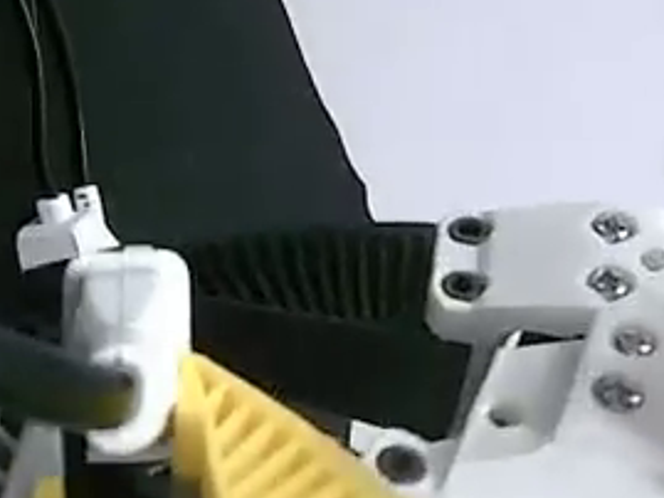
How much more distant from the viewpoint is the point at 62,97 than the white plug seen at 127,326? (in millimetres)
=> About 251 mm
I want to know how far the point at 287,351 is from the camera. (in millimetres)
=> About 161 mm
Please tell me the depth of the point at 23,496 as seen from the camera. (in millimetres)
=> About 101 mm
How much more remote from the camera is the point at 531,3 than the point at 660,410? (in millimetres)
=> About 715 mm
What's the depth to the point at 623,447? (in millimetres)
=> About 134 mm
